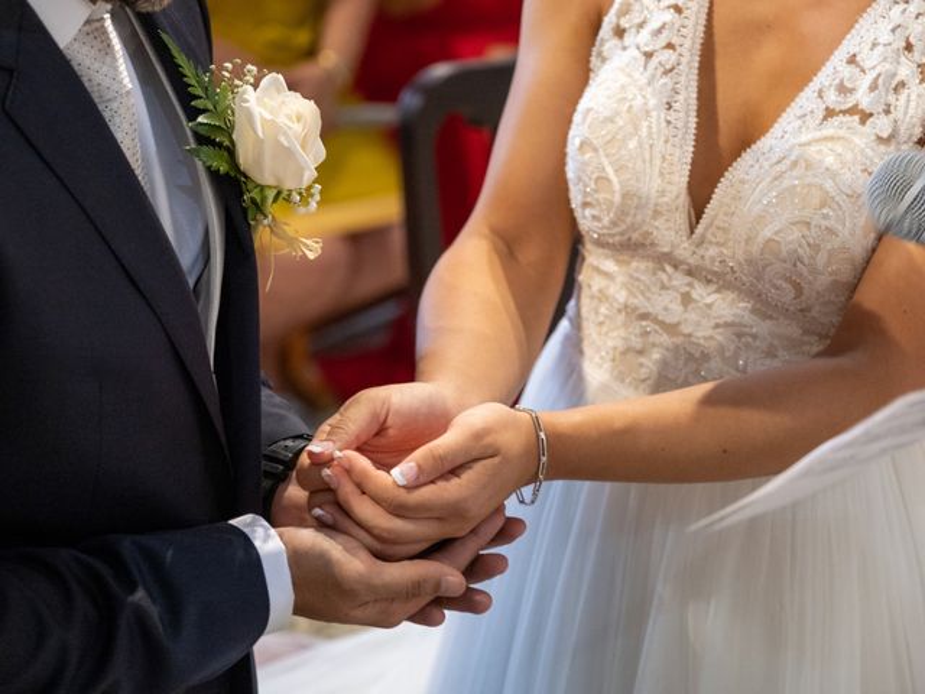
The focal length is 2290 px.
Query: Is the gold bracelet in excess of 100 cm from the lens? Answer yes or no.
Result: yes
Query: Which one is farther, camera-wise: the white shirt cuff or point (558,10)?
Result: point (558,10)
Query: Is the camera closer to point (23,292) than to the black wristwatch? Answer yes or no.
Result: yes
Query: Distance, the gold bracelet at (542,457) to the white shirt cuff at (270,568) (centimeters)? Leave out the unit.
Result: 27
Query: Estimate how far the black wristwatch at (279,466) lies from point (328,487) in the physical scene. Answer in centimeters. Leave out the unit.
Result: 5
